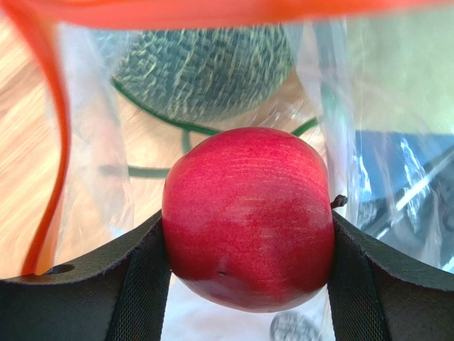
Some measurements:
Q: Would you mind estimating how wide the red fruit at pixel [247, 212] is (m)?
A: 0.07 meters.
